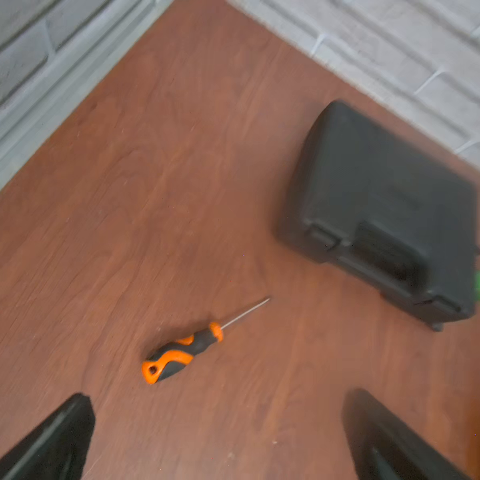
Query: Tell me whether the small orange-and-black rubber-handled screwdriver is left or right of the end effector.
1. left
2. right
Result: 1
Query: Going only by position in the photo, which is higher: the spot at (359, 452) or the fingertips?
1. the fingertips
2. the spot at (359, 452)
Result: 1
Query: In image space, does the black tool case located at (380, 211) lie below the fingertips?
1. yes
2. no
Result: 2
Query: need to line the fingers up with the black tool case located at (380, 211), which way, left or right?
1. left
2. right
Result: 2
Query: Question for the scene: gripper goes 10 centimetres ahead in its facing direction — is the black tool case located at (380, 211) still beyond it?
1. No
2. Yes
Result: 2
